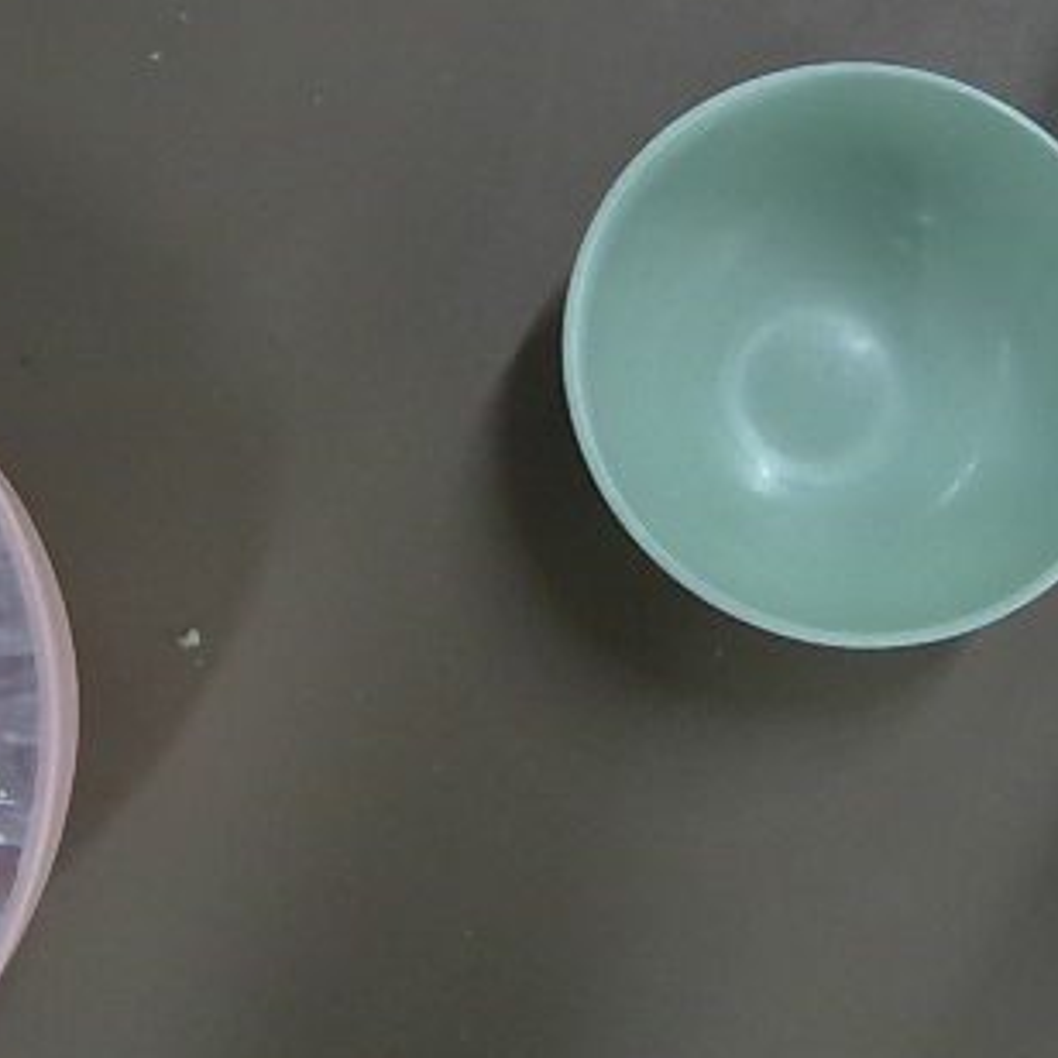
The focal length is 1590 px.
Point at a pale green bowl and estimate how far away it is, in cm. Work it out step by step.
Pixel: (863, 334)
Edges: (860, 63), (860, 644)
Span in pixels = 644 - 63 = 581 px
True span: about 13.4 cm
Distance = focal length * true span / span in pixels = 1590 * 13.4 / 581 = 36.7 cm
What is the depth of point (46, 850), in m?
0.31
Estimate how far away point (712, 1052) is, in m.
0.39
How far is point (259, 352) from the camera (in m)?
0.42
